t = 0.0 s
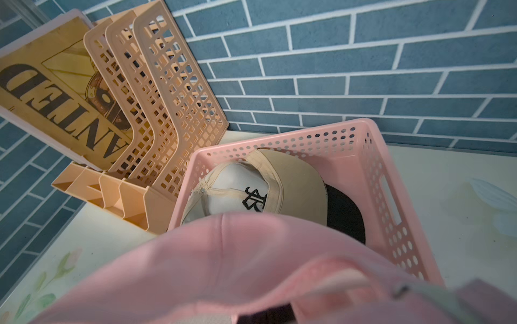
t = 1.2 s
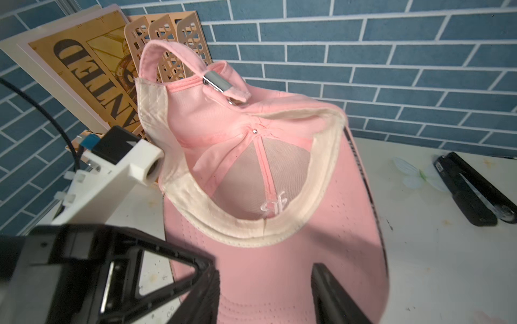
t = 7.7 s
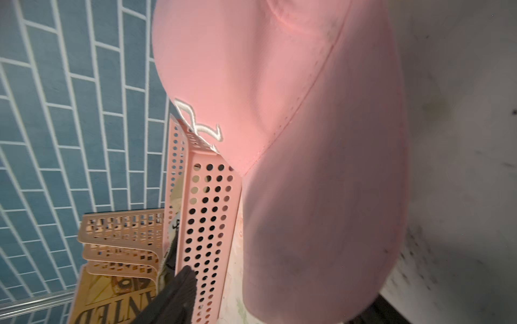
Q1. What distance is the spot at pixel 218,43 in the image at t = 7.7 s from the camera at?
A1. About 9.7 centimetres.

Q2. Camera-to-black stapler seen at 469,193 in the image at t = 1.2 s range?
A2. About 35.8 centimetres.

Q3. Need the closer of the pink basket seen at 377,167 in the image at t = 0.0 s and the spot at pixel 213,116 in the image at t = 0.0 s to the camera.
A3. The pink basket seen at 377,167 in the image at t = 0.0 s.

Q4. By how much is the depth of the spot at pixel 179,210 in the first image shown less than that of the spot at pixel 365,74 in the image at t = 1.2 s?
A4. 10.0 centimetres.

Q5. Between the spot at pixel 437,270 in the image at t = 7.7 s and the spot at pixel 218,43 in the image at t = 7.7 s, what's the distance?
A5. About 15.0 centimetres.

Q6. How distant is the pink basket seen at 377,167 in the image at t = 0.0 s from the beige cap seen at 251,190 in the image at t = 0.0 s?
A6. About 20.4 centimetres.

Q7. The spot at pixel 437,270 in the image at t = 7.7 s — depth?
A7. About 8.5 centimetres.

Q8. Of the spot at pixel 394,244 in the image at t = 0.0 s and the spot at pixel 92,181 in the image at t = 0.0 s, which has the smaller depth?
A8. The spot at pixel 394,244 in the image at t = 0.0 s.

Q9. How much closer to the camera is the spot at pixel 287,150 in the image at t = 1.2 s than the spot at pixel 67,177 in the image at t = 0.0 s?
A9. 26.5 centimetres.

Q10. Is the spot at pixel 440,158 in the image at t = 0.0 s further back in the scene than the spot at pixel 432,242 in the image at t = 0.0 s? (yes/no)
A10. Yes.

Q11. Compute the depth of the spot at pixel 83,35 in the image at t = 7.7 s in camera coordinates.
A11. About 32.5 centimetres.

